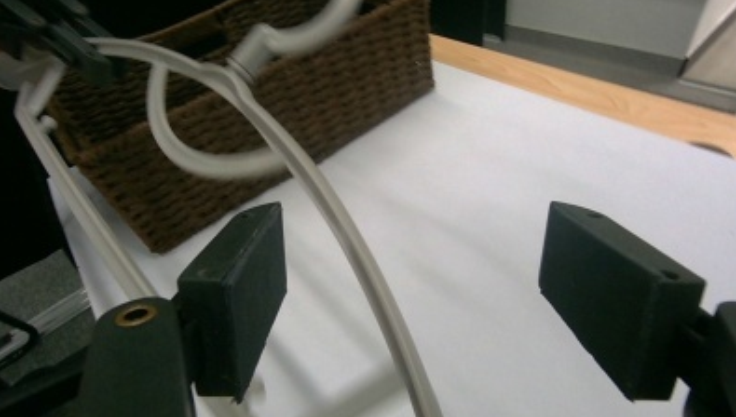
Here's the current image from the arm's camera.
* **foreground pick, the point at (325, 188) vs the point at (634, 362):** the point at (634, 362)
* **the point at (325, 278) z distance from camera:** 13 inches
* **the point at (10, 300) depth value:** 47 inches
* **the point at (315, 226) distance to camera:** 15 inches
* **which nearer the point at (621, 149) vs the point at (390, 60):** the point at (621, 149)
